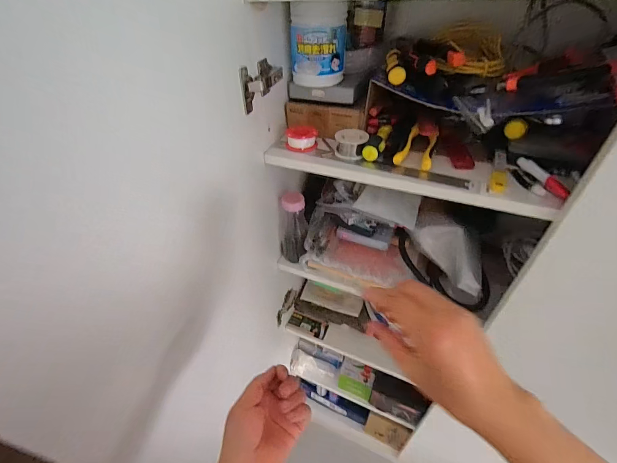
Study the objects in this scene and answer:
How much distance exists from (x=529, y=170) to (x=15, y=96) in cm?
56.8

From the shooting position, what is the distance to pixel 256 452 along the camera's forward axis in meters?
0.298

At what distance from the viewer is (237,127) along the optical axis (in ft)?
1.382

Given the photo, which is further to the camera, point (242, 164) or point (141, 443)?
point (242, 164)

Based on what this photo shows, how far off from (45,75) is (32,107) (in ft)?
0.085

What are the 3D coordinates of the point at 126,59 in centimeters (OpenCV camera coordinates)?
(-16.7, -15.7, 26.7)

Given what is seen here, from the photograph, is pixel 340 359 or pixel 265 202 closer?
pixel 265 202

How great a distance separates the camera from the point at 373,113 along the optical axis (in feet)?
1.677

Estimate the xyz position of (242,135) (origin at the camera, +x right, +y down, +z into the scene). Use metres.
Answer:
(-0.097, -0.141, 0.439)

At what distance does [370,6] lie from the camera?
1.643ft

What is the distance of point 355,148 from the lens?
494 mm

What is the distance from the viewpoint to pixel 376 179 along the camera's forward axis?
1.622 ft

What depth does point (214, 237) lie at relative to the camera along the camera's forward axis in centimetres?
42.1

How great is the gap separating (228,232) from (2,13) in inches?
12.50

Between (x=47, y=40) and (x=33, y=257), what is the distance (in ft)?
0.518

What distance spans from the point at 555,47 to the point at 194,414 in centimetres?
79.9

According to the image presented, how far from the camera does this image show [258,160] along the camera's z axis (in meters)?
0.501

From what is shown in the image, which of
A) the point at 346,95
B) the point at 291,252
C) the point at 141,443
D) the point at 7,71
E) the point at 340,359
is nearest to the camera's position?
the point at 7,71

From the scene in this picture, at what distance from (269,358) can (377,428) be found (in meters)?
0.608

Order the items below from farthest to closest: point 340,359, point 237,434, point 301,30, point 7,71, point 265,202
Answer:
point 340,359
point 265,202
point 301,30
point 237,434
point 7,71

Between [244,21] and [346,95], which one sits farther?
[346,95]

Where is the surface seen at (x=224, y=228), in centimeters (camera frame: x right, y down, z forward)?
(-12.5, -0.5, 44.1)

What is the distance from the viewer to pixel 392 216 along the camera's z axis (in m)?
0.582
